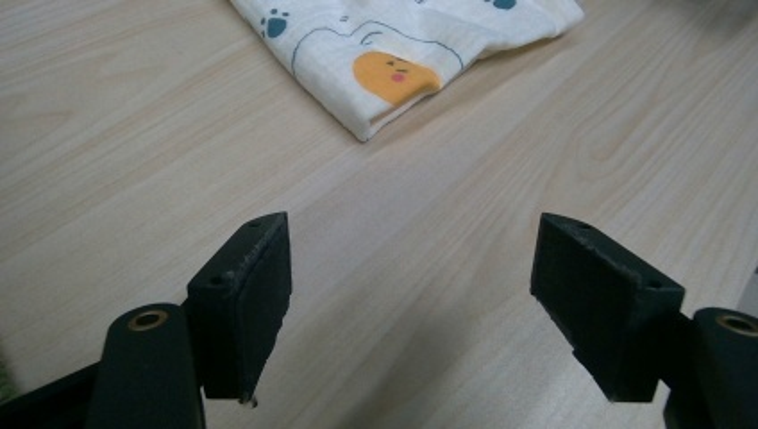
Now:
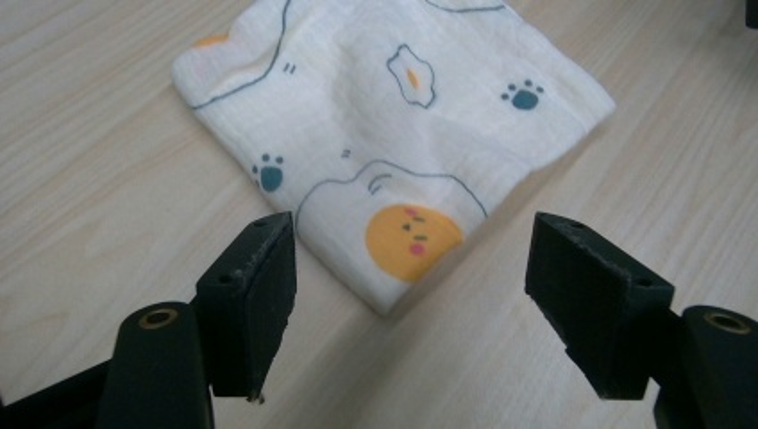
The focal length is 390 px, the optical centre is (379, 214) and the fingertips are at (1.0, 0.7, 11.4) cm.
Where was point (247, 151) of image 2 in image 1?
[258, 6]
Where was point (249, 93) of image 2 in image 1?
out of view
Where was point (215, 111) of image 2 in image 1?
out of view
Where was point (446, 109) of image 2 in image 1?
[436, 4]
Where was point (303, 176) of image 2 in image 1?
[304, 23]
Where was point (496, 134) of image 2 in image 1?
[477, 22]
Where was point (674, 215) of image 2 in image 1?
[636, 105]
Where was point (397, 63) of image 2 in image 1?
out of view
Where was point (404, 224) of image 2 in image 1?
[389, 61]
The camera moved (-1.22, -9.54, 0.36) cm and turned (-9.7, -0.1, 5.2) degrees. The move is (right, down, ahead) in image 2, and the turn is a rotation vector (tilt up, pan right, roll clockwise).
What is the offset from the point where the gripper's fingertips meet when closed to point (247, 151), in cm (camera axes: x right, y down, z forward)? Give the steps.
In image 1: (258, 6)
Lens distortion: small
Corrected for the turn = (258, 6) rotated by (9.7, 0.1, -5.2) degrees = (221, -74)
Shift in y = -74 − 151 = -225 px
Pixels from centre = -74 − 214 = -288 px
Depth = (focal length × move down − pixels from centre × move ahead) ÷ shift = (390 × (-9.54) − (-288) × 0.36) ÷ (-225) = (-3720.6 − (-103.68)) ÷ (-225) = -3616.92 ÷ (-225) = 16.1 cm
Right of the camera = (x − centre x) × depth ÷ focal length = (247 − 379) × 16.1 ÷ 390 = -5.4 cm
Down from the camera = (y − centre y) × depth ÷ focal length = (151 − 214) × 16.1 ÷ 390 = -2.6 cm
From the fingertips = (right, down, depth) − fingertips = (-5.4, -2.6, 16.1) − (1.0, 0.7, 11.4) = (-6.4, -3.3, 4.7) cm
Would the fingertips close on that exact spot? no
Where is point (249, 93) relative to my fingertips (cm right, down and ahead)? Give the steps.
In image 1: out of view, so can't triangulate
Depth by eye ≈ 16.6 cm
Right of the camera = (x − centre x) × depth ÷ focal length = (249 − 379) × 16.6 ÷ 390 = -5.5 cm
Down from the camera = (y − centre y) × depth ÷ focal length = (93 − 214) × 16.6 ÷ 390 = -5.2 cm
From the fingertips = (right, down, depth) − fingertips = (-5.5, -5.2, 16.6) − (1.0, 0.7, 11.4) = (-6.5, -5.9, 5.2) cm
Would the fingertips close on that exact spot? no
